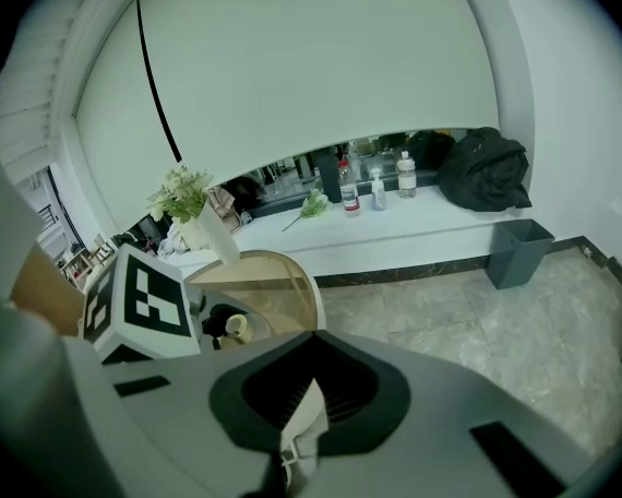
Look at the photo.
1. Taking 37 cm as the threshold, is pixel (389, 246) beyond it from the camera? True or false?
True
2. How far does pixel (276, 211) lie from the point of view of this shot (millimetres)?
1029 mm
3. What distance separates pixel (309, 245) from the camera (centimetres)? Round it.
76 cm
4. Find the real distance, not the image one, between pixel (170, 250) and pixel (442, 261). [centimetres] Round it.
183 cm
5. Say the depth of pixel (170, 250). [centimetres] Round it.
111 cm
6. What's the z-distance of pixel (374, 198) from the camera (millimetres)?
623 mm
